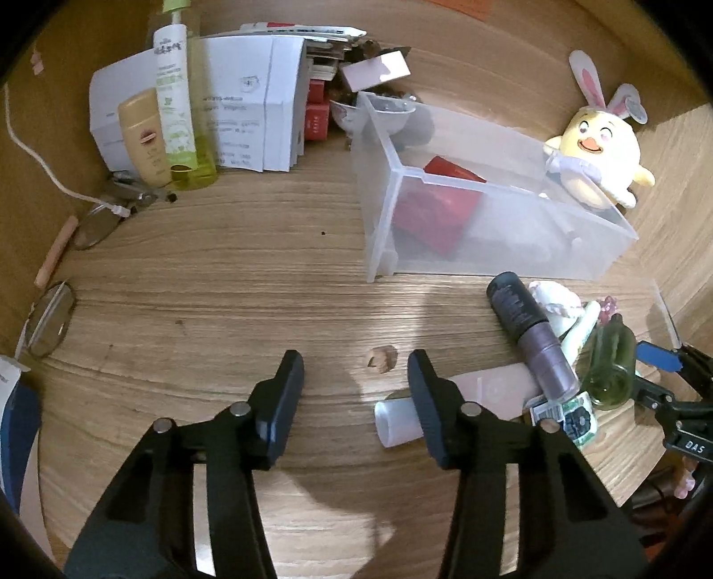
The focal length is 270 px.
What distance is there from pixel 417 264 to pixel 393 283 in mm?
19

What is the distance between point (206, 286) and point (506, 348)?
192 millimetres

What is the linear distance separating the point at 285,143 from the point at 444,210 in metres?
0.16

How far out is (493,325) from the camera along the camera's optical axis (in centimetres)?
16.1

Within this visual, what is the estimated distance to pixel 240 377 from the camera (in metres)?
0.12

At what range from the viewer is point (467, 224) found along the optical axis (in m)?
0.14

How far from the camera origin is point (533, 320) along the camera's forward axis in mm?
130

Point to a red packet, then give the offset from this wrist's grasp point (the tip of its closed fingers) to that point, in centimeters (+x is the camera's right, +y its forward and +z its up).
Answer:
[439,209], offset (4.1, -0.2, 7.4)

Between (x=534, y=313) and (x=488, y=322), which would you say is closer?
(x=534, y=313)

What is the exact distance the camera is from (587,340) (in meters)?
0.16

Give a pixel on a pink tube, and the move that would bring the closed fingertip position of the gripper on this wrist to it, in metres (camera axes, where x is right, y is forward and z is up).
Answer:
[485, 383], offset (0.064, -0.012, -0.013)

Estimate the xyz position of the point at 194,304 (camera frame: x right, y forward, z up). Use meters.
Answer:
(-0.097, 0.144, -0.010)

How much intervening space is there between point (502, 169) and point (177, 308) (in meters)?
0.35

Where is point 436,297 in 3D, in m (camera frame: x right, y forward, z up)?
(0.051, 0.169, -0.006)

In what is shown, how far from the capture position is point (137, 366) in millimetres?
113

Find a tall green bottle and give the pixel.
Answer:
(174, 98)

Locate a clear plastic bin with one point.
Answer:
(490, 249)

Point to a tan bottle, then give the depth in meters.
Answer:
[145, 133], 0.157 meters

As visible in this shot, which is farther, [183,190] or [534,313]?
[183,190]

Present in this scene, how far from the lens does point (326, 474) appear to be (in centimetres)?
10.0

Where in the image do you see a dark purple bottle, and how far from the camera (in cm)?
(530, 338), 12.7 cm

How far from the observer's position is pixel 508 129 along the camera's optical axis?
0.23 meters

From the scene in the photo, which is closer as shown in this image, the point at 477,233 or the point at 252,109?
the point at 477,233
